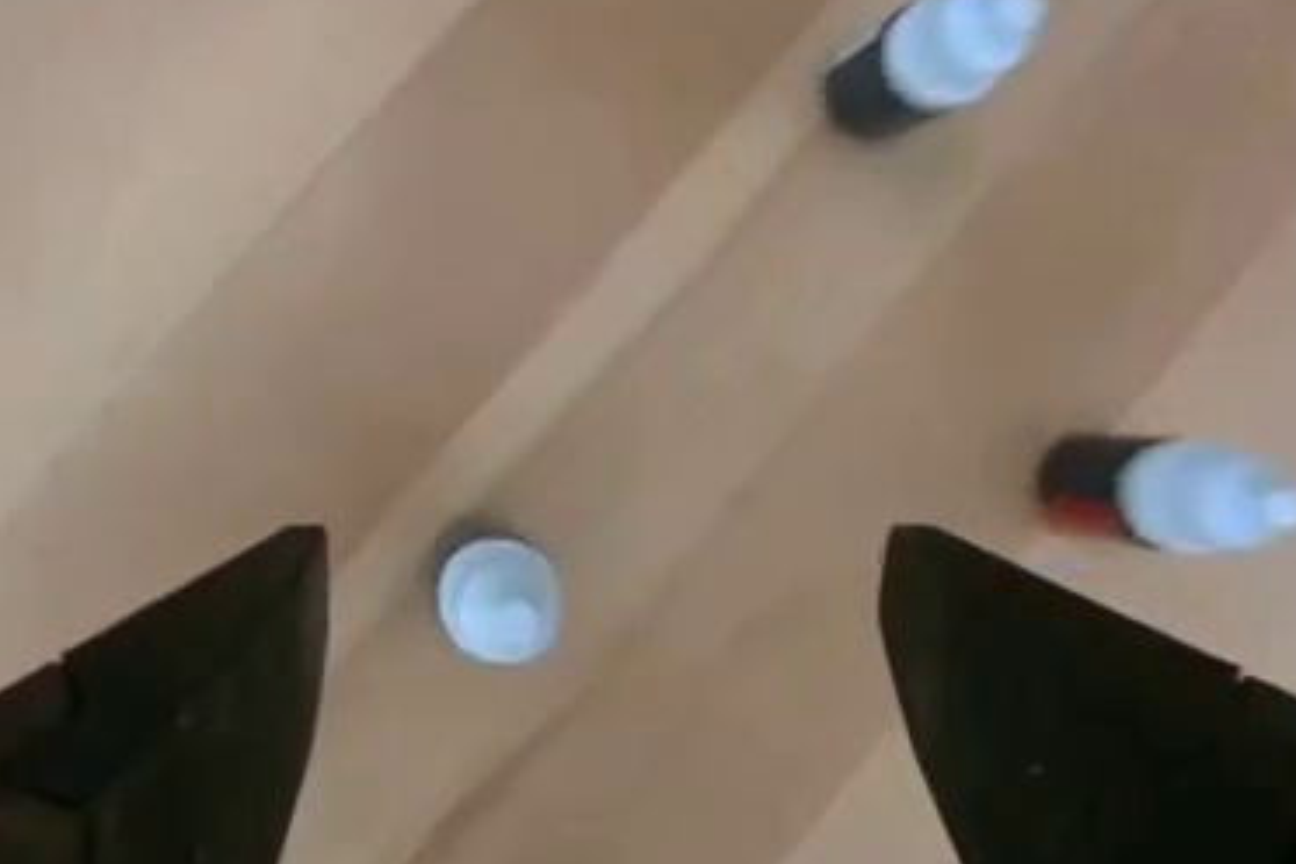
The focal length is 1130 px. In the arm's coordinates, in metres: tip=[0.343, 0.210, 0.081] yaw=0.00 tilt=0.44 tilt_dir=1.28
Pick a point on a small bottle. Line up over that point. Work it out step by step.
Small bottle: pixel (952, 43)
Spot straight below the gripper: (492, 513)
Error right in the image ≈ 0.070 m
Error up in the image ≈ 0.076 m
Image right, in the arm's axes = (cos(yaw), sin(yaw)) = (cos(0.00), sin(0.00)) = (1.000, 0.000)
Image up, in the arm's axes = (-sin(yaw), cos(yaw)) = (0.000, 1.000)
Move = error right × image right + error up × image up = 0.070 × (1.000, 0.000) + 0.076 × (0.000, 1.000) = (0.070, 0.076) m
Goal = tip + move = (0.343, 0.210) + (0.070, 0.076) = (0.413, 0.286) m
Length of the move = √(0.070² + 0.076²) = 0.103 m
Lined up to begin with (within 0.02 m)? 0.103 ≥ 0.02, so no
